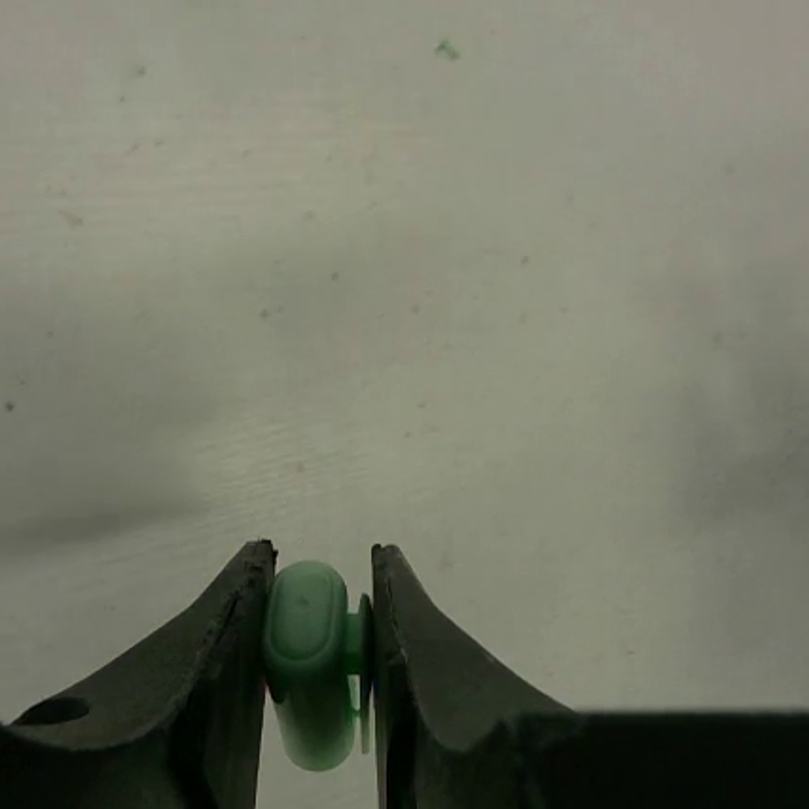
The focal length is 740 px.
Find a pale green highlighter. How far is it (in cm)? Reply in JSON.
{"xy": [317, 648], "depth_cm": 11.7}
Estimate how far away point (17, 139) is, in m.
0.17
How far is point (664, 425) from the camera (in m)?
0.29
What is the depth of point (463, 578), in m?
0.26
